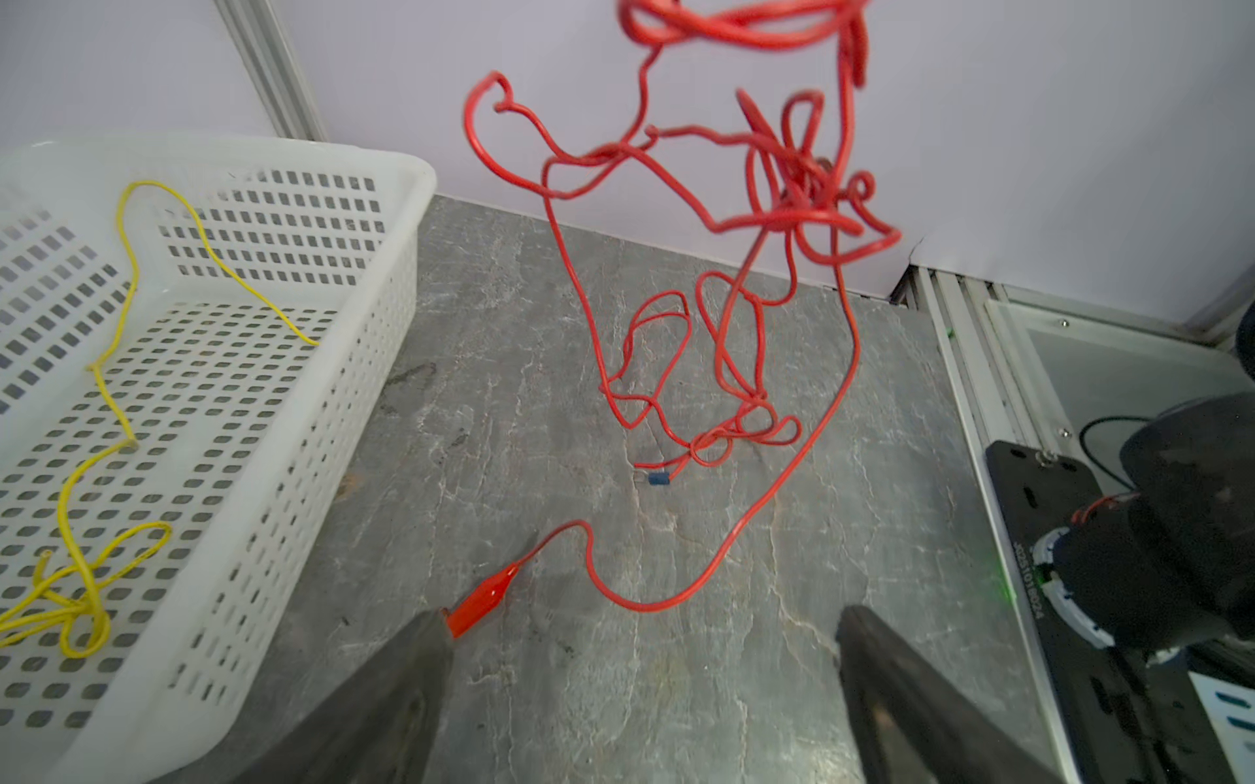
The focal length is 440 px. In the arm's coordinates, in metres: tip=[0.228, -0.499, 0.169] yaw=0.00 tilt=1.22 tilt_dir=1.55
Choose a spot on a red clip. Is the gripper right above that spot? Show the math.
Red clip: at (484, 602)
Where the gripper would land: (615, 742)
Gap right in the picture ≈ -0.070 m
Gap up in the picture ≈ 0.055 m
Picture right, in the arm's axes = (cos(yaw), sin(yaw)) = (cos(0.00), sin(0.00)) = (1.000, 0.000)
Picture up, in the arm's axes = (-sin(yaw), cos(yaw)) = (0.000, 1.000)
Move = gap right × picture right + gap up × picture up = -0.070 × (1.000, 0.000) + 0.055 × (0.000, 1.000) = (-0.070, 0.055) m
Goal = tip + move = (0.228, -0.499) + (-0.070, 0.055) = (0.158, -0.444) m
Length of the move = √((-0.070)² + 0.055²) = 0.089 m
Lined up (within 0.02 m)? 0.089 ≥ 0.02, so no
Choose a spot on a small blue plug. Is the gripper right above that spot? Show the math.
Small blue plug: at (657, 479)
Where the gripper would land: (615, 742)
Gap right in the picture ≈ 0.025 m
Gap up in the picture ≈ 0.128 m
Picture right, in the arm's axes = (cos(yaw), sin(yaw)) = (cos(0.00), sin(0.00)) = (1.000, 0.000)
Picture up, in the arm's axes = (-sin(yaw), cos(yaw)) = (0.000, 1.000)
Move = gap right × picture right + gap up × picture up = 0.025 × (1.000, 0.000) + 0.128 × (0.000, 1.000) = (0.025, 0.128) m
Goal = tip + move = (0.228, -0.499) + (0.025, 0.128) = (0.253, -0.371) m
Length of the move = √(0.025² + 0.128²) = 0.130 m
Lined up (within 0.02 m)? 0.130 ≥ 0.02, so no
